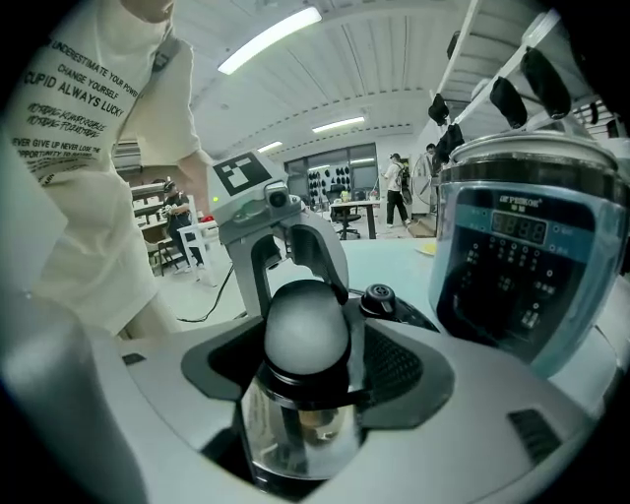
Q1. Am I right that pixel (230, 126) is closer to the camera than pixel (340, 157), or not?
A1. Yep.

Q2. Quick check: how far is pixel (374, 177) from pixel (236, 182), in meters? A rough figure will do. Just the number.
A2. 5.0

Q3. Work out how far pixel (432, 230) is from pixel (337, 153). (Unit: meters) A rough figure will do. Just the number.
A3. 3.8

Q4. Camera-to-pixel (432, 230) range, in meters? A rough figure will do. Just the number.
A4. 2.4

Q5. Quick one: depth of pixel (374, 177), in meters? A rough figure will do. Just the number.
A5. 4.2

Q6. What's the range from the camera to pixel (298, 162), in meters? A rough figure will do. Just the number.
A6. 5.0

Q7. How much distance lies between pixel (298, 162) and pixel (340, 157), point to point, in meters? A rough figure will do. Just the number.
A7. 1.5

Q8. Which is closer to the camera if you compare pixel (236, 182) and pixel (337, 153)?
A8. pixel (236, 182)

